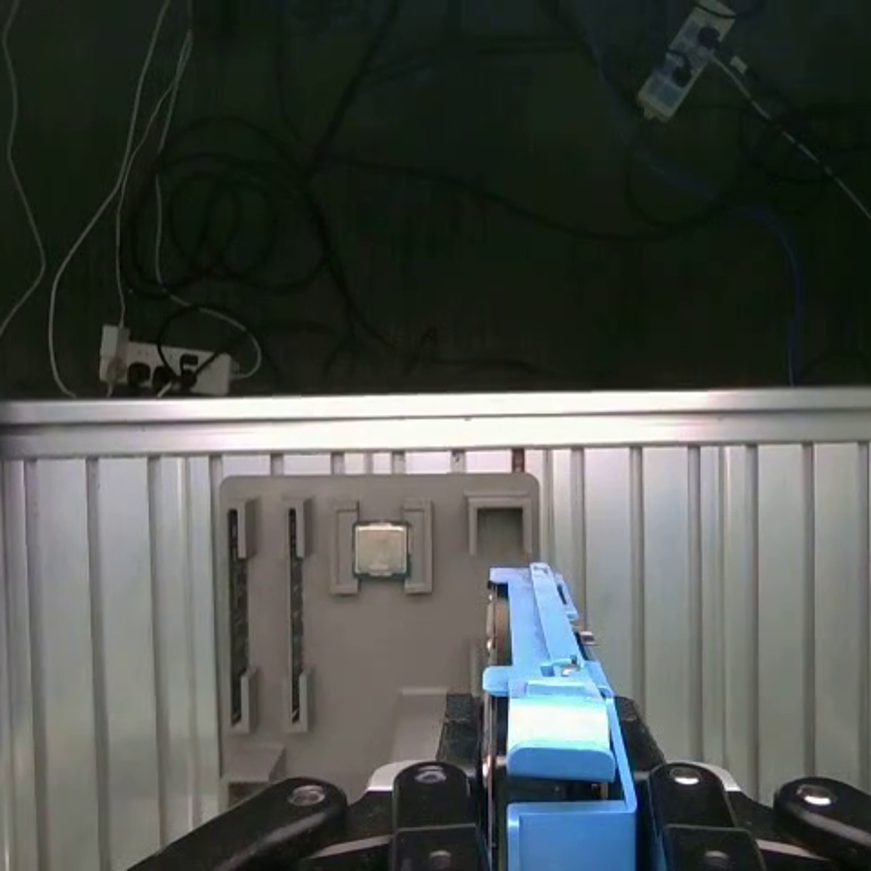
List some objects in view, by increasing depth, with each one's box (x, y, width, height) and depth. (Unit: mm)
silver metal square block: [354, 523, 56, 56], 456 mm
white power strip: [98, 325, 136, 71], 1254 mm
white power strip: [637, 0, 98, 122], 1312 mm

